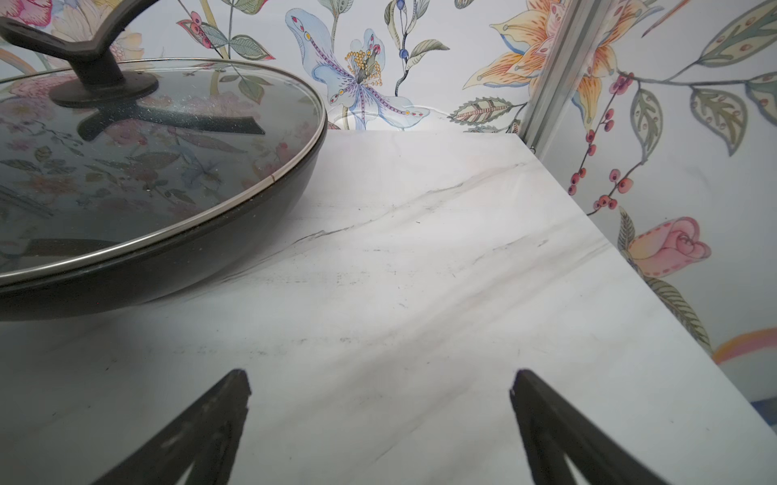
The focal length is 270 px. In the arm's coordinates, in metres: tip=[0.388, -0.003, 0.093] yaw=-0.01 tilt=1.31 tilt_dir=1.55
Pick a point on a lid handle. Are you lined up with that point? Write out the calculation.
Lid handle: at (103, 85)
Where the gripper would land, going straight down: (373, 449)
Gap right in the image ~ -0.187 m
Gap up in the image ~ 0.155 m
Image right, in the arm's axes = (cos(yaw), sin(yaw)) = (cos(-0.01), sin(-0.01)) = (1.000, -0.010)
Image up, in the arm's axes = (-sin(yaw), cos(yaw)) = (0.010, 1.000)
Move = gap right * image right + gap up * image up = -0.187 * (1.000, -0.010) + 0.155 * (0.010, 1.000) = (-0.185, 0.157) m
Goal = tip + move = (0.388, -0.003) + (-0.185, 0.157) = (0.203, 0.154) m
Distance to move = sqrt((-0.185)**2 + 0.157**2) = 0.243 m
Lined up (within 0.02 m)? 0.243 >= 0.02, so no
